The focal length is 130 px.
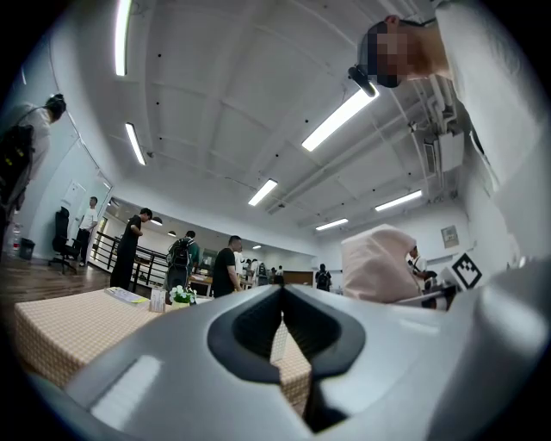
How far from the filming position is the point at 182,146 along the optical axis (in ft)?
8.433

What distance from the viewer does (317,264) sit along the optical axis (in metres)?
5.289

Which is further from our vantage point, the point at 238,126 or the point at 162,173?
the point at 162,173

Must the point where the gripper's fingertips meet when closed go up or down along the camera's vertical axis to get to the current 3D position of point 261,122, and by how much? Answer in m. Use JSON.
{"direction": "up", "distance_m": 1.863}

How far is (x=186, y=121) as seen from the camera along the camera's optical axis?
1.964 metres

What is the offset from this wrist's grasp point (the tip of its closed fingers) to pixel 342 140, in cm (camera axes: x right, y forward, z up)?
(121.0, 196.6, 154.9)

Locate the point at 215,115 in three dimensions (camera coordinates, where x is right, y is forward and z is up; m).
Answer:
(-1.185, 1.953, 2.002)

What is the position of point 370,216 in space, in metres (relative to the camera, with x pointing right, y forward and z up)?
(3.125, 3.815, 0.114)

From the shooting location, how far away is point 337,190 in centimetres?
327.0

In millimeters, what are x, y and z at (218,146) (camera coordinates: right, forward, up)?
(-1378, 2633, 1706)

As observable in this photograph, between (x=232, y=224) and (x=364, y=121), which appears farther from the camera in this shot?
(x=232, y=224)

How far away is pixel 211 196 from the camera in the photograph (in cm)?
374.7

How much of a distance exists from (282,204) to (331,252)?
3.231 metres

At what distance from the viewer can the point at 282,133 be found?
2.204 m

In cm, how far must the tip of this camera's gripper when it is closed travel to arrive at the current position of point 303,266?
610.6

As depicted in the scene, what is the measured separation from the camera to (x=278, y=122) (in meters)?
2.052

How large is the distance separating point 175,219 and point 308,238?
4868 mm

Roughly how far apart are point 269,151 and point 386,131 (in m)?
2.306

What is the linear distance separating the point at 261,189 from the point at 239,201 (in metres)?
1.861

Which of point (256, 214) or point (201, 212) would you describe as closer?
point (201, 212)

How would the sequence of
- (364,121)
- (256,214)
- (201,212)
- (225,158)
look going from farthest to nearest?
(256,214) → (201,212) → (225,158) → (364,121)

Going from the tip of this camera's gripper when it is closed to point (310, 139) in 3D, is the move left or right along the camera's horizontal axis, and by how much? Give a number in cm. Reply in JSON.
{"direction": "right", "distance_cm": 42.2}

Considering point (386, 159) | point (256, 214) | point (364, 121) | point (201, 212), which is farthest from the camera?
point (256, 214)

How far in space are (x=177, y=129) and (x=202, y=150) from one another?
0.770 m

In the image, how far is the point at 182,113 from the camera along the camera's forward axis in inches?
70.38

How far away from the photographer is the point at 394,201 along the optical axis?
8.033 ft

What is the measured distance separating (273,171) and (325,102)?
190.8 centimetres
